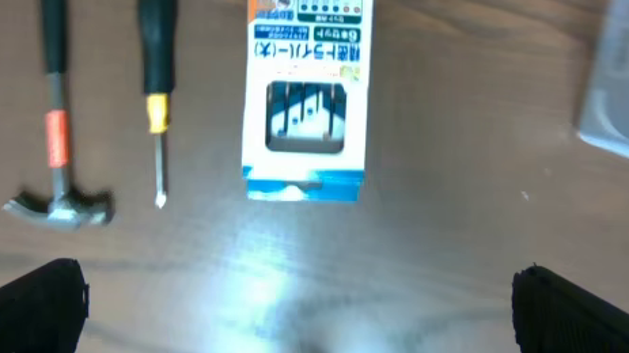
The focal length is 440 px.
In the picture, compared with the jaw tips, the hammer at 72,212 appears higher.
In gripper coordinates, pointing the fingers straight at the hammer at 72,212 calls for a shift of 15.0 centimeters left and 10.3 centimeters down.
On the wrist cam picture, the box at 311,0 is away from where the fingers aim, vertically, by 2.6 centimeters up.
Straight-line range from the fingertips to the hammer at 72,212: 24.6 centimeters.
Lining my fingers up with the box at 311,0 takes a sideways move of 0.7 centimeters right.
